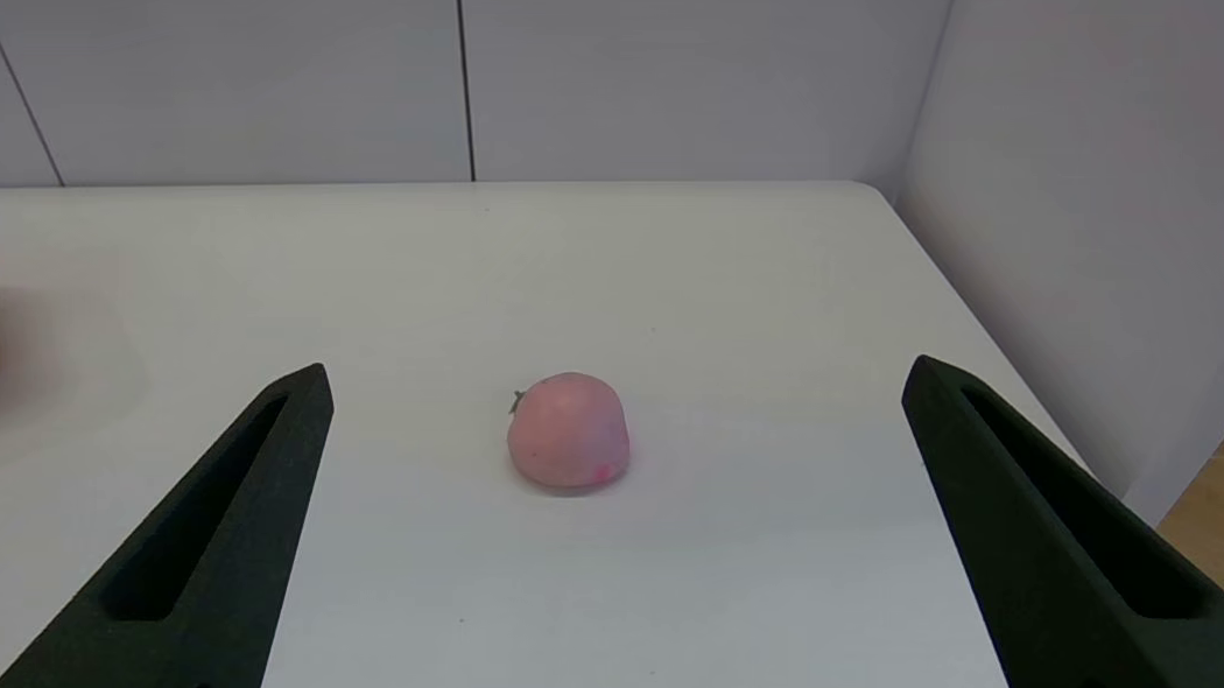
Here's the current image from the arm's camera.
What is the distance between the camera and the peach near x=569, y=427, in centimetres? 34.0 cm from the camera.
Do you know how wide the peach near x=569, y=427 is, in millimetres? Close to 56 mm.
